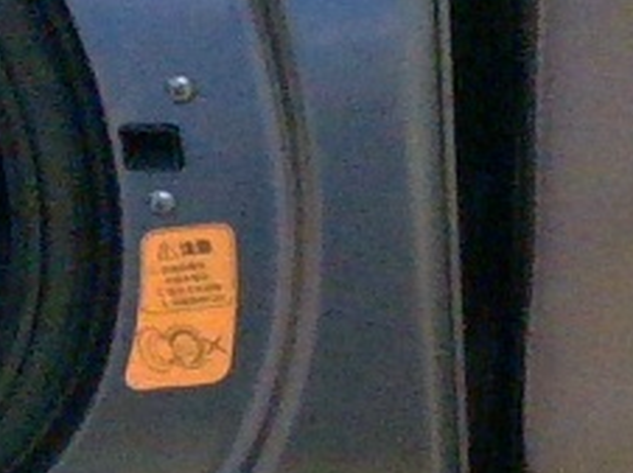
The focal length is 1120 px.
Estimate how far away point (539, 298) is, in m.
0.344
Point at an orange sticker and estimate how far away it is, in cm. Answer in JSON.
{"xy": [186, 323], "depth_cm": 34.0}
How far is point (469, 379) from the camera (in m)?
0.369
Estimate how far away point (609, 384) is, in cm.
35.8
